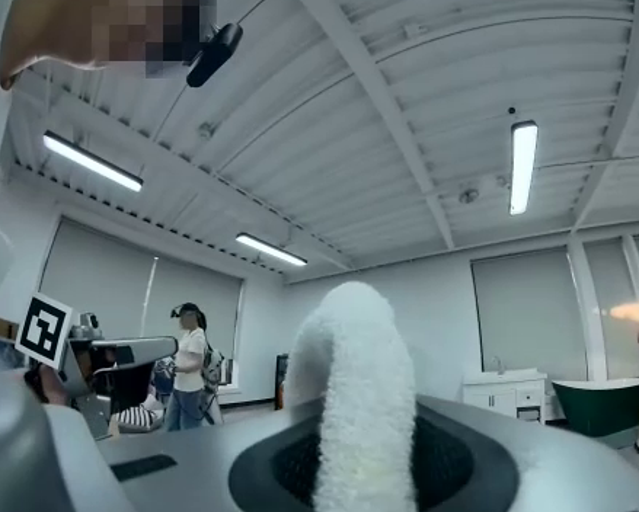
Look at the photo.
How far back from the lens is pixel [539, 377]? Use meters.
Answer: 1.545 m
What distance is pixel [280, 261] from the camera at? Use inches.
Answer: 190.5 in
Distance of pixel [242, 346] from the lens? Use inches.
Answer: 176.2 in
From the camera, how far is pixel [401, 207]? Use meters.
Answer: 2.729 m
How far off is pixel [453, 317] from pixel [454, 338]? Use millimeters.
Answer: 339 mm
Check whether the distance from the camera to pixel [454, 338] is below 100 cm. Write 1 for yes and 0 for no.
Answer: 0
